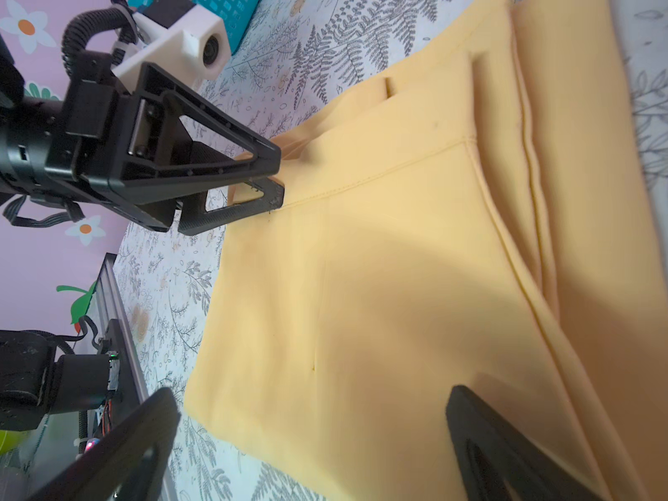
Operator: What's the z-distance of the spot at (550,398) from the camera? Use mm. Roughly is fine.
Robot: Around 88 mm
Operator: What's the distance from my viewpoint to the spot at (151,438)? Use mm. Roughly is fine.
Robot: Around 78 mm
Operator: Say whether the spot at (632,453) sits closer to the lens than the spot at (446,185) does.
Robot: Yes
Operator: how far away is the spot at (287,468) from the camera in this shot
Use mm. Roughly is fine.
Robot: Around 147 mm
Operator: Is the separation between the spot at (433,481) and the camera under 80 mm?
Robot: No
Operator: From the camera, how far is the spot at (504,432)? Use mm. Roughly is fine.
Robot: Around 76 mm
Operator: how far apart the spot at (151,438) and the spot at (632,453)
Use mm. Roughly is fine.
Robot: Around 131 mm
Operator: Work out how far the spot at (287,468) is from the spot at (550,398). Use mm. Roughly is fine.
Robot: Around 125 mm
